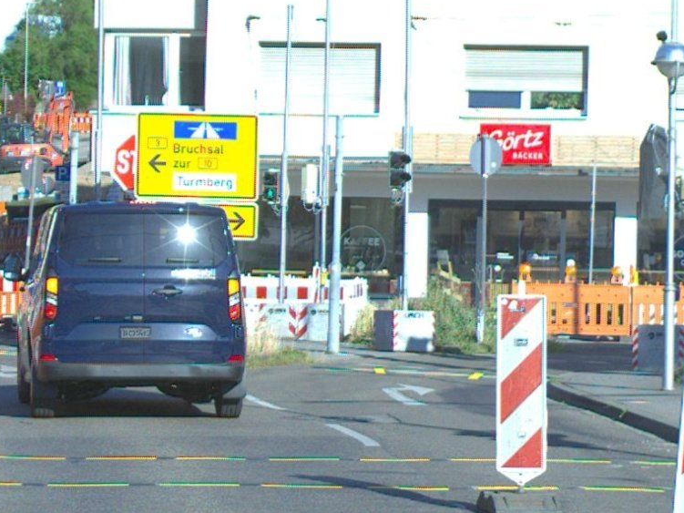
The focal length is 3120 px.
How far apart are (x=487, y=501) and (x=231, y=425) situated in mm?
7813

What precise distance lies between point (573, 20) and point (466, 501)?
145 ft

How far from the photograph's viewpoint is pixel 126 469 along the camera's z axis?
72.1ft

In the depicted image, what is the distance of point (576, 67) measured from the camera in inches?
2481

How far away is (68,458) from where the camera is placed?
22921 mm

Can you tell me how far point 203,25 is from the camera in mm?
64772

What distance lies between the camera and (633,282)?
185 ft

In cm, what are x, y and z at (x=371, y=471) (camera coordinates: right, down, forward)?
(21, 150, 2192)

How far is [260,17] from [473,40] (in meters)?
4.41

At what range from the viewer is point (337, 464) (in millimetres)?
22507

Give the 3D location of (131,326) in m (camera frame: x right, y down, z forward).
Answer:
(-1.88, 0.62, 27.81)

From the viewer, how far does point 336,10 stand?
209 ft

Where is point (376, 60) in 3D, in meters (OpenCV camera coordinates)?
(0.70, -3.97, 63.67)

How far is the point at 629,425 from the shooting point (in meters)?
28.5

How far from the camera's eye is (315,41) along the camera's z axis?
63901 mm
